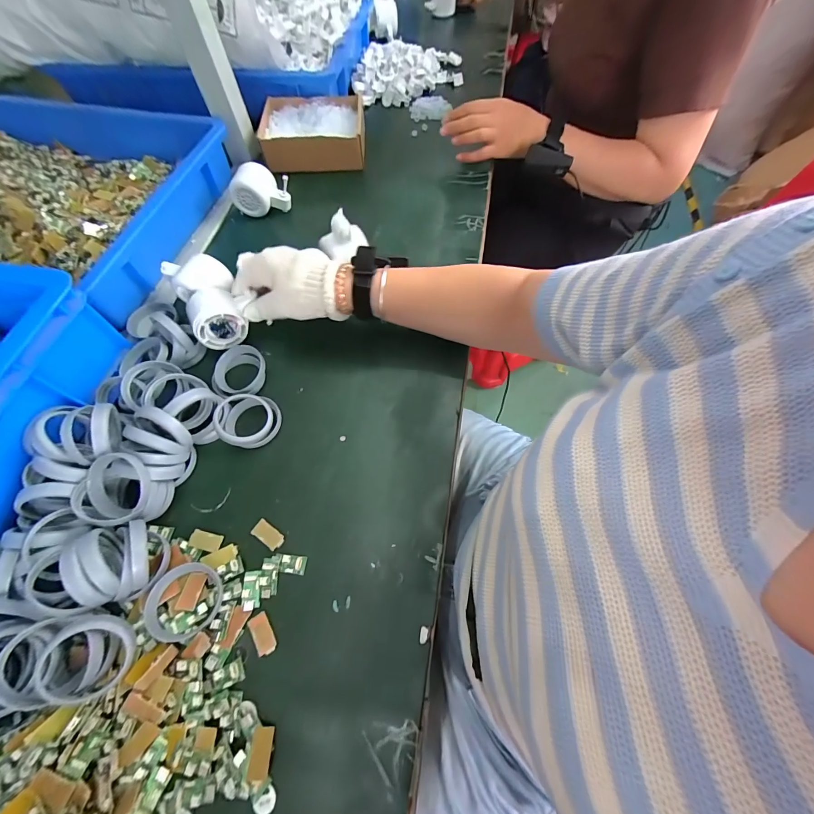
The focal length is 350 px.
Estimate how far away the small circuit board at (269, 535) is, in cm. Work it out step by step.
Opposite edges: (255, 524), (281, 546)
Actual span ≈ 3.3 cm
Span in the image = √((281 − 255)² + (546 − 524)²) = 34 px
Distance = focal length × actual span ÷ span in the image = 350 × 3.3 ÷ 34 = 34.0 cm
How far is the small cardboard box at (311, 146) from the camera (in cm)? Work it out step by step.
Opposite edges: (256, 134), (364, 134)
Actual span ≈ 19.0 cm
Span in the image = 364 − 256 = 108 px
Distance = focal length × actual span ÷ span in the image = 350 × 19.0 ÷ 108 = 61.6 cm
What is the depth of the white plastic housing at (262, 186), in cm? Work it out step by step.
Opposite edges: (229, 195), (291, 195)
Actual span ≈ 9.5 cm
Span in the image = 291 − 229 = 62 px
Distance = focal length × actual span ÷ span in the image = 350 × 9.5 ÷ 62 = 53.6 cm
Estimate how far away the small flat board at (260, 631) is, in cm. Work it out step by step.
Opposite edges: (255, 615), (270, 654)
Actual span ≈ 3.6 cm
Span in the image = √((270 − 255)² + (654 − 615)²) = 42 px
Distance = focal length × actual span ÷ span in the image = 350 × 3.6 ÷ 42 = 30.0 cm
